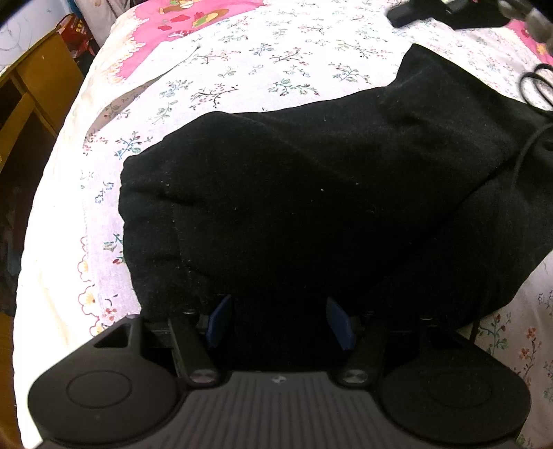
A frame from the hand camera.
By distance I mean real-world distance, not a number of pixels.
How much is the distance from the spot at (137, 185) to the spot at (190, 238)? 5.3 cm
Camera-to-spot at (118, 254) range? 15.6 cm
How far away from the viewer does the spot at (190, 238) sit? 13.5 cm
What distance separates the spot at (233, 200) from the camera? 13.5 cm
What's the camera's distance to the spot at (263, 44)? 29.1 cm
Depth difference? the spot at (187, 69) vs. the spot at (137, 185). 13.4 cm
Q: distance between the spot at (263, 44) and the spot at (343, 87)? 15.6 cm
